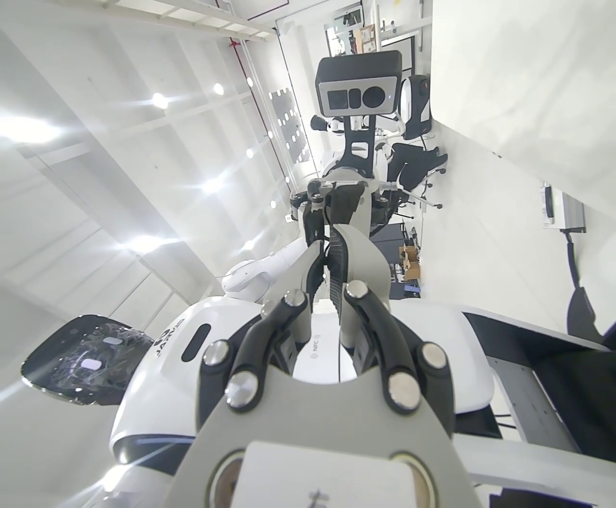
The point at (x=447, y=123) lies at roughly 0.439 meters from the camera.
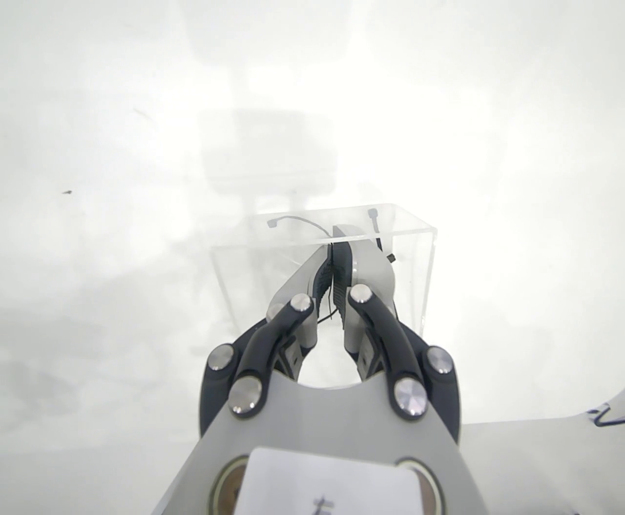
The point at (x=167, y=329) lies at roughly 0.152 meters from the camera.
